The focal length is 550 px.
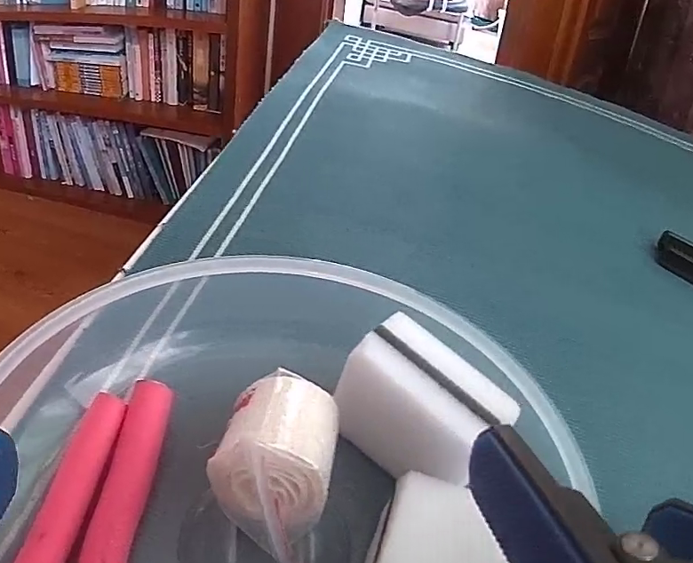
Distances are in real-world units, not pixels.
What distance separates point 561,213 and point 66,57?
1.311m

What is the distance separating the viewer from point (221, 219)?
300 mm

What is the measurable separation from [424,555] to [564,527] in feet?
0.282

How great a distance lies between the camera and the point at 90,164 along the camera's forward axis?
4.519 ft

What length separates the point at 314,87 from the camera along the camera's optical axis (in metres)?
0.445

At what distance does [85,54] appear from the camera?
1184 mm

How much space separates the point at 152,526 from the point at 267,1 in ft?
4.110

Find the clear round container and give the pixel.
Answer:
(255, 288)

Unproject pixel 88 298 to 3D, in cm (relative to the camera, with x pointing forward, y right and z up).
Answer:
(19.2, -9.8, -0.7)

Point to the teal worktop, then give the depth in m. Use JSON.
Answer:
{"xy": [518, 200], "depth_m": 0.364}

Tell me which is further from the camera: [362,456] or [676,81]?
[676,81]

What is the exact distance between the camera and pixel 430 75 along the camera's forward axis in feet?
1.681

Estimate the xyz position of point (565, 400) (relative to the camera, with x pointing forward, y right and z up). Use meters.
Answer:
(0.244, 0.107, -0.056)

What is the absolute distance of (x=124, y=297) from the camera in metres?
0.200

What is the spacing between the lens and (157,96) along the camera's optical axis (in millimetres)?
1238

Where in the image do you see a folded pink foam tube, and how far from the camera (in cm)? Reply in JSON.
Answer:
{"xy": [83, 538], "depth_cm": 15.3}

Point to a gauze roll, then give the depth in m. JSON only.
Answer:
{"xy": [275, 467], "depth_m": 0.151}

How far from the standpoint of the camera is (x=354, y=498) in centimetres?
18.9

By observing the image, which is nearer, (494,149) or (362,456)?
(362,456)

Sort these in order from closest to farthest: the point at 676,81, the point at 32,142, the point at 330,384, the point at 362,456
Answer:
the point at 362,456 → the point at 330,384 → the point at 676,81 → the point at 32,142

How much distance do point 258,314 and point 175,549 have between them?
103 millimetres
